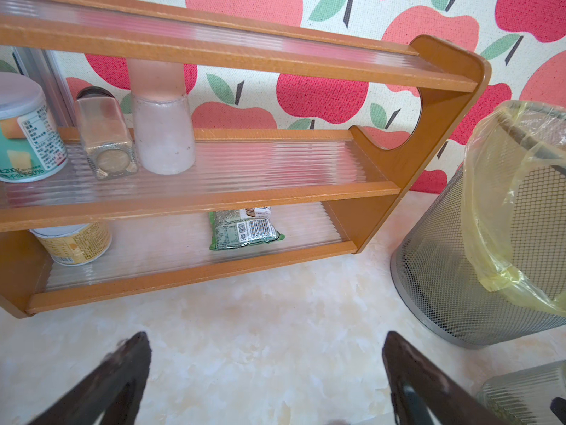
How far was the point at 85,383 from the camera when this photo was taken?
64 mm

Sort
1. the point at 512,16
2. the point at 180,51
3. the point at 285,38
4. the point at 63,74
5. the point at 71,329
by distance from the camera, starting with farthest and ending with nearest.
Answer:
the point at 512,16, the point at 63,74, the point at 71,329, the point at 285,38, the point at 180,51

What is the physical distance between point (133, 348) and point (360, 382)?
32.5 cm

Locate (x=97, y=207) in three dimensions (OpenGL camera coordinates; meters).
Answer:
(-0.172, 0.004, -0.208)

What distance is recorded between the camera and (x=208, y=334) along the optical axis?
0.31 meters

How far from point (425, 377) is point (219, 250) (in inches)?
12.67

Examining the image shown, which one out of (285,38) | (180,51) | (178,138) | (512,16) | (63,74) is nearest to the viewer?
(180,51)

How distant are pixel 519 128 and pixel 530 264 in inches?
5.01

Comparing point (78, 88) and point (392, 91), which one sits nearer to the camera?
point (78, 88)

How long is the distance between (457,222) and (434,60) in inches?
7.52

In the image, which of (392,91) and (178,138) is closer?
(178,138)

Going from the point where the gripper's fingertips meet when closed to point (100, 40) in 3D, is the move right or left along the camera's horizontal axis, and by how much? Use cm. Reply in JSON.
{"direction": "left", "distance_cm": 9.5}

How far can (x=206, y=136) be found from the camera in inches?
12.62

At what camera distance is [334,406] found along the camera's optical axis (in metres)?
0.29

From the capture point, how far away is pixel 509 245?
25.7cm

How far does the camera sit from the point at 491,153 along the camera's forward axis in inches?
10.37

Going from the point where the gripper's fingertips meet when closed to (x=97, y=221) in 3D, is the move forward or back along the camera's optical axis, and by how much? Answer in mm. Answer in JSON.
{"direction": "forward", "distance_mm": 109}

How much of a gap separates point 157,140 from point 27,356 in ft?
0.88

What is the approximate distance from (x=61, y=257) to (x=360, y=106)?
0.56 m

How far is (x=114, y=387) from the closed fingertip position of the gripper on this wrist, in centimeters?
5.2

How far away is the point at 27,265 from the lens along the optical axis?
261mm

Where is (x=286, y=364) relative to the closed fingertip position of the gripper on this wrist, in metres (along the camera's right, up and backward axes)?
(0.009, -0.134, -0.212)

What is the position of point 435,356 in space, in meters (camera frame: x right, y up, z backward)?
(0.222, -0.197, -0.366)

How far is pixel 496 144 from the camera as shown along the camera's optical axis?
0.26 metres

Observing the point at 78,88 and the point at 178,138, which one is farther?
the point at 78,88

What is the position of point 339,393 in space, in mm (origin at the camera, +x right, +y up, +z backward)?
(68, -211, -304)

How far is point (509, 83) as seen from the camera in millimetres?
519
